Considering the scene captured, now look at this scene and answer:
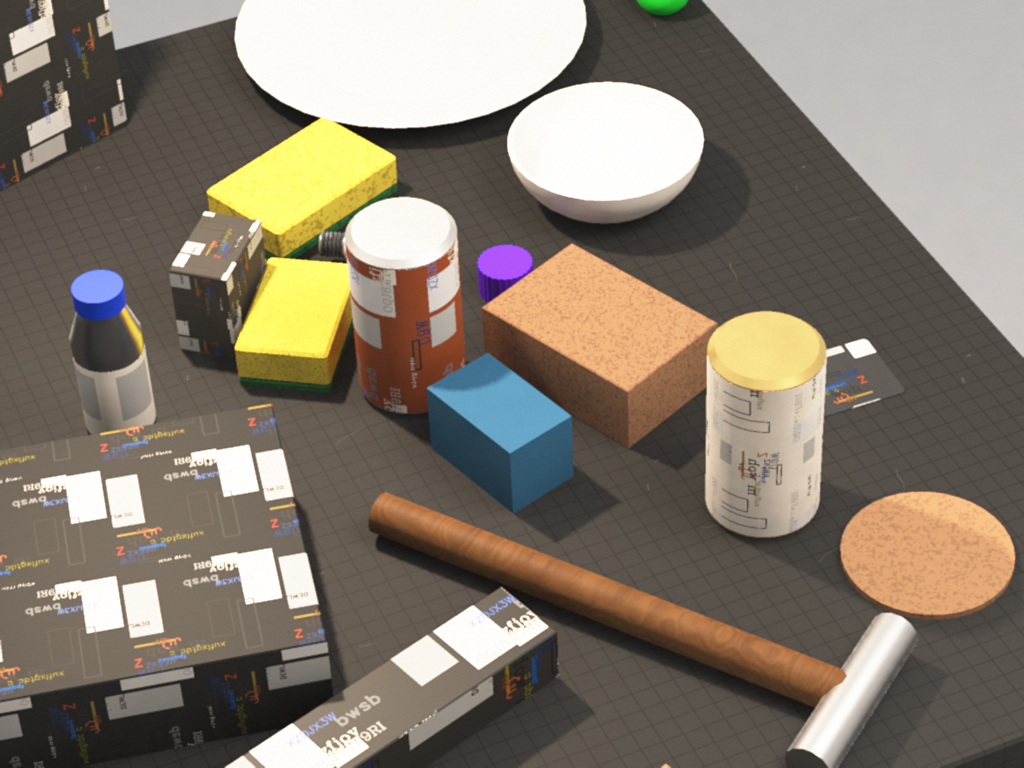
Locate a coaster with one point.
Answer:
[927,555]

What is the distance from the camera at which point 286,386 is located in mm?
1703

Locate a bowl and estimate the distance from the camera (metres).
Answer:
(605, 151), 1.864 metres

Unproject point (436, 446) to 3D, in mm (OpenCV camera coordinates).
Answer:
(-45, 37, 1655)

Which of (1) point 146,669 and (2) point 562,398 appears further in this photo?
(2) point 562,398

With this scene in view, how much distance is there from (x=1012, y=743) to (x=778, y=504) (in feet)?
0.638

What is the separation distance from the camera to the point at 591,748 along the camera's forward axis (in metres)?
1.481

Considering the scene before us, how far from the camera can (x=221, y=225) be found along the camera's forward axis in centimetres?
172.5

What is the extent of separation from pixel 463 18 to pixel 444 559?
55.1 cm

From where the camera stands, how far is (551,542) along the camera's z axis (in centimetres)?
159.8

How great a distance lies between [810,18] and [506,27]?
1.697 meters

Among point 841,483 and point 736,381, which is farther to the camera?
point 841,483

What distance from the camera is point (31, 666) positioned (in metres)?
1.456

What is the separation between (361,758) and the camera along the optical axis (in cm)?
143.4

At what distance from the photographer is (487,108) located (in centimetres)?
188.4

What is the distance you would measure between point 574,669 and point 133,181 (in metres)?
0.538

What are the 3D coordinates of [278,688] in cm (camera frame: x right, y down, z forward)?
(-12.5, 16.3, 147.8)

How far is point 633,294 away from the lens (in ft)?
5.540

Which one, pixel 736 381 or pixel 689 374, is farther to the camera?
pixel 689 374
